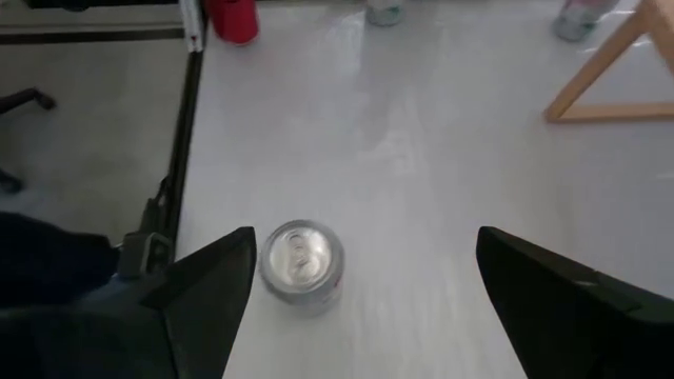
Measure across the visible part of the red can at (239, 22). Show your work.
Real size ~ 6.4 cm
Edges: (212, 22), (257, 22)
Size in the image = 257 - 212 = 45 px
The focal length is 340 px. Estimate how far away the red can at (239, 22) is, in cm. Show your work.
Depth = focal length * real size / size in the image = 340 * 6.4 / 45 = 48.4 cm
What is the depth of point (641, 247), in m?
0.380
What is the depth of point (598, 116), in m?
0.446
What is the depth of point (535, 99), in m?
0.469
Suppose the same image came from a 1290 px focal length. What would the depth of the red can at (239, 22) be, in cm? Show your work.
Depth = focal length * real size / size in the image = 1290 * 6.4 / 45 = 183.5 cm
